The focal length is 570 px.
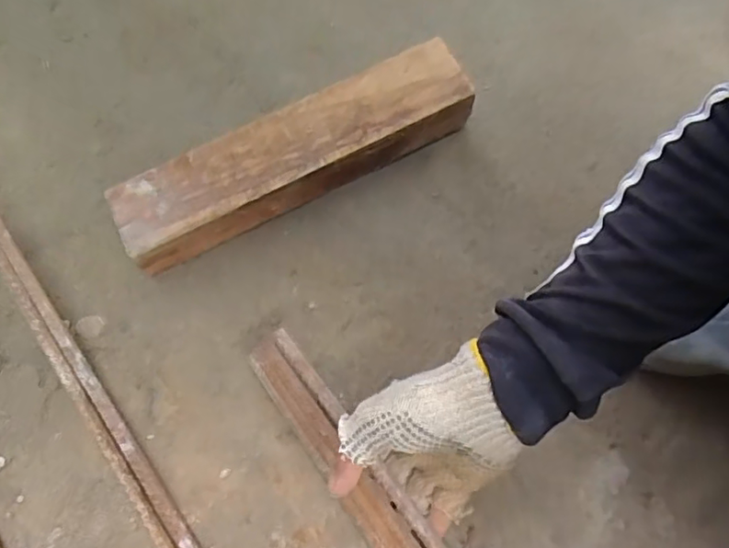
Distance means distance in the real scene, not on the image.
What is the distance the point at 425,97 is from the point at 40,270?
1.338 ft

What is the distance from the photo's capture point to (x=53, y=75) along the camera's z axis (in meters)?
0.603

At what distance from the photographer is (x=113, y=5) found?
24.57 inches

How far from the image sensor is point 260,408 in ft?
1.588

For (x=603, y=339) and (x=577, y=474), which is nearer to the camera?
(x=603, y=339)

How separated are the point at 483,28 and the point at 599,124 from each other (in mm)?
167

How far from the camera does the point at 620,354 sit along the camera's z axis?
334 millimetres

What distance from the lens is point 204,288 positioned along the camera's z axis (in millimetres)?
517

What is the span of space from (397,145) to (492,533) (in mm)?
349

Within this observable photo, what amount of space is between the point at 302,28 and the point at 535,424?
0.485 m

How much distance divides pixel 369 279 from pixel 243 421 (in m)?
0.170

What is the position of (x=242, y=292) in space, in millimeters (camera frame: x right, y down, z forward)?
(-113, 17, 520)

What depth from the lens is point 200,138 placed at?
1.935 feet

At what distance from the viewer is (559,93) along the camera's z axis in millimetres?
621

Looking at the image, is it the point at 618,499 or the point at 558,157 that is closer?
the point at 618,499

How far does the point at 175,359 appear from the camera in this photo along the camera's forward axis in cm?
49.1

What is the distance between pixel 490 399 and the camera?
1.125 feet

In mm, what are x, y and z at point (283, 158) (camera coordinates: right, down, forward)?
(-73, -104, 509)

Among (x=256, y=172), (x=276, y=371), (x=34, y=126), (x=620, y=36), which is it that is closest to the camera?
(x=276, y=371)

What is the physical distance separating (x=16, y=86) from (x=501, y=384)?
0.587 meters

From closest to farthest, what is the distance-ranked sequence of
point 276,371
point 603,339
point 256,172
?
point 603,339, point 276,371, point 256,172

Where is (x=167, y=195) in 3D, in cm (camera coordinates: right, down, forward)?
(-17.4, -7.0, 49.9)

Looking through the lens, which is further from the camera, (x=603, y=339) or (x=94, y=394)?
(x=94, y=394)
